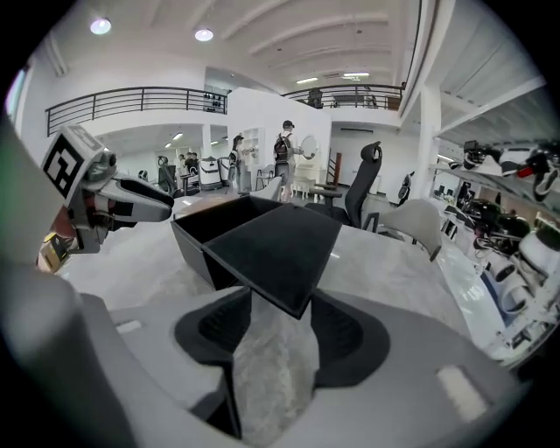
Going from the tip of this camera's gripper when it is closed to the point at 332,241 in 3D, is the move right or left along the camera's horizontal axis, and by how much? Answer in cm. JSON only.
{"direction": "right", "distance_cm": 8.3}

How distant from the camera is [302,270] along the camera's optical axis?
0.433ft

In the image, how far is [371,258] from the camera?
0.862 ft

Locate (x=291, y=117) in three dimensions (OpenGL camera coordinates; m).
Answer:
(0.297, 2.835, -2.975)

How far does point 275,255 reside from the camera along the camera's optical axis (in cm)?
14.7

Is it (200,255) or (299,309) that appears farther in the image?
(200,255)

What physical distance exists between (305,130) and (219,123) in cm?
337.6

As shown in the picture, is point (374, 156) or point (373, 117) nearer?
point (374, 156)

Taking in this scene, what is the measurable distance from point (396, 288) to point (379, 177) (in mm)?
5388

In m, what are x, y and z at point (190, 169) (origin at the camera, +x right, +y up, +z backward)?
(-3.176, 1.904, -3.920)

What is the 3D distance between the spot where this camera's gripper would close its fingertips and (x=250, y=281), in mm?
23

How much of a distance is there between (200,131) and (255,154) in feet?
8.979

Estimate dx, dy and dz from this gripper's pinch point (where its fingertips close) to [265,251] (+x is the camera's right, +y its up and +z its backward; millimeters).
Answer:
(-11, 20, -46)

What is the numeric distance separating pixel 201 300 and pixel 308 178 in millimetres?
3230

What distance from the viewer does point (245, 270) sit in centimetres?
12.5

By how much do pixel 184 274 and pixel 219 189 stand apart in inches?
184.64

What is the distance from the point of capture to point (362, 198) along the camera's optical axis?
0.938m

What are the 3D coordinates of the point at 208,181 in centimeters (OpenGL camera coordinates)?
(-239.6, 139.5, -396.9)

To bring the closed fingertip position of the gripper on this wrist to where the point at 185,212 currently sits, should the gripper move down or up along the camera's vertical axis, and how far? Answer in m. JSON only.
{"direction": "up", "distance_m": 0.088}

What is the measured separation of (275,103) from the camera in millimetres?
2999

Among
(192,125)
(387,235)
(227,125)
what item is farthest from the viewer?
(227,125)

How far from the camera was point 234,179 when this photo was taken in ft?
14.058

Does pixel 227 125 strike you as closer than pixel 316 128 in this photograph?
No

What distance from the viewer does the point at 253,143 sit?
3750mm

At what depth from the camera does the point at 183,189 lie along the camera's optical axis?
6.700 feet

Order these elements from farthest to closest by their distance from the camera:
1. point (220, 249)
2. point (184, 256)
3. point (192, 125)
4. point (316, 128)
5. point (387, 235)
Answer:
point (192, 125) → point (316, 128) → point (387, 235) → point (184, 256) → point (220, 249)

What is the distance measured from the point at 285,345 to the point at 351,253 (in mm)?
234
